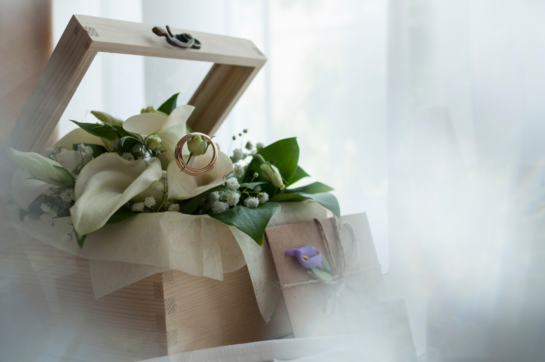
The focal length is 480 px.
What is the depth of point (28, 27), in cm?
31.7
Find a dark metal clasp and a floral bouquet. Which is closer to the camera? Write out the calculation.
Dark metal clasp: pixel (178, 38), depth ≈ 29.8 cm
Floral bouquet: pixel (155, 176), depth ≈ 25.0 cm
Comparison: 25.0 < 29.8
Closer to the camera: floral bouquet
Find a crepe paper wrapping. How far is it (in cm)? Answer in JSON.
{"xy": [175, 249], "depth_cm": 24.5}
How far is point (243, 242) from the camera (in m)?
0.267
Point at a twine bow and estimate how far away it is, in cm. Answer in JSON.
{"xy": [337, 263], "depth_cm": 30.7}
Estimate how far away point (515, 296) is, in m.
0.310
